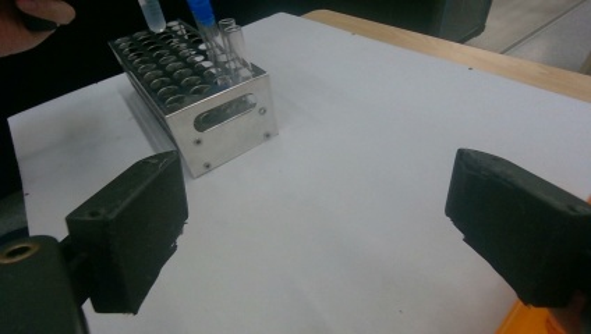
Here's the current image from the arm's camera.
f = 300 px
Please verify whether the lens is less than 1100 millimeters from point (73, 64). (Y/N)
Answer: Y
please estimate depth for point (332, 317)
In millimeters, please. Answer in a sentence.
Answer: The distance between the lens and point (332, 317) is 192 millimeters.
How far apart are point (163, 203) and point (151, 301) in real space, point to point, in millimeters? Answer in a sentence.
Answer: A straight line from point (163, 203) to point (151, 301) would be 171 millimeters long.
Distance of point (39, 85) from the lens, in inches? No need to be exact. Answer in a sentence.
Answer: From the lens, point (39, 85) is about 29 inches away.
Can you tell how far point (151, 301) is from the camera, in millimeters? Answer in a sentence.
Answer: Point (151, 301) is at a depth of 213 millimeters.
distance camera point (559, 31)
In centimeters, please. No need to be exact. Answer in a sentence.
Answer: Point (559, 31) sits 187 centimeters from the camera.
